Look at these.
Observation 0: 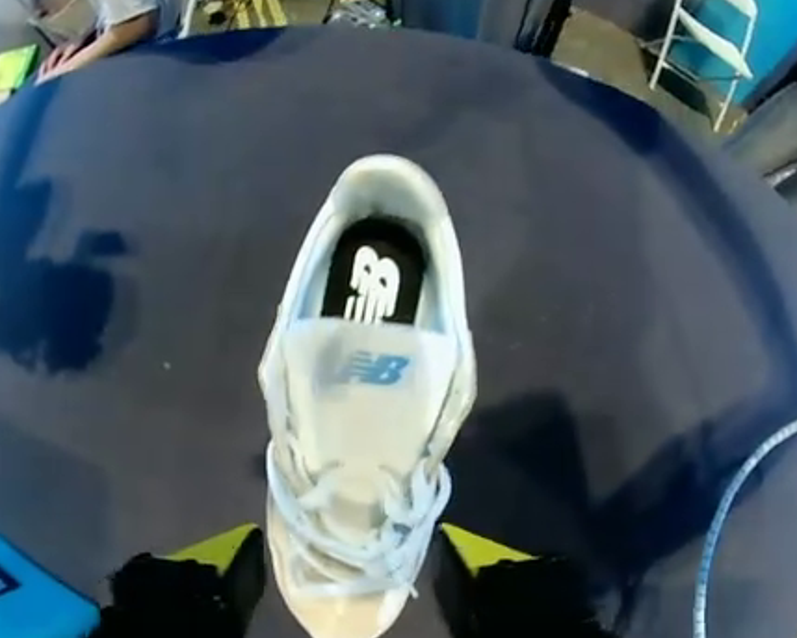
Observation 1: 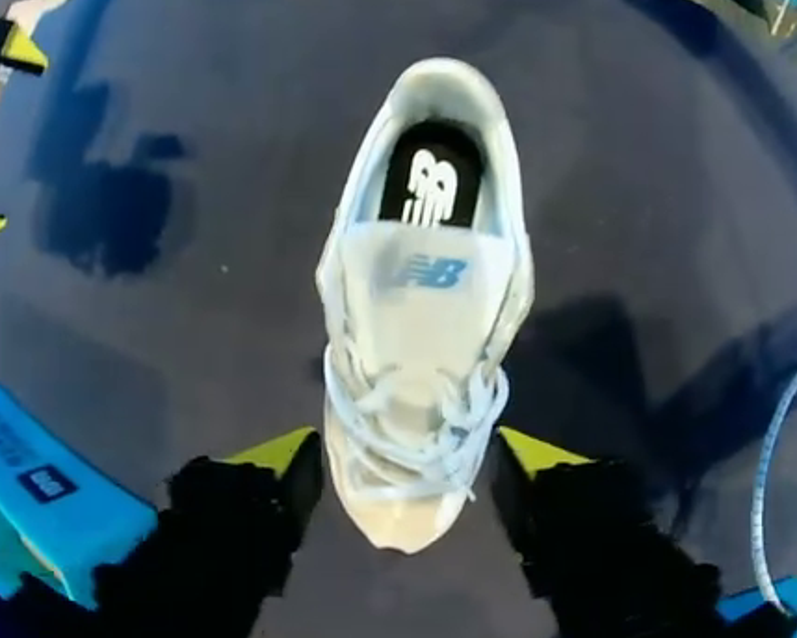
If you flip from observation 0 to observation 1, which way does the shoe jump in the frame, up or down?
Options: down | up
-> up
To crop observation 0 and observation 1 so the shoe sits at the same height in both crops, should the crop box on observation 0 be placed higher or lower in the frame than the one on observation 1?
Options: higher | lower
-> lower
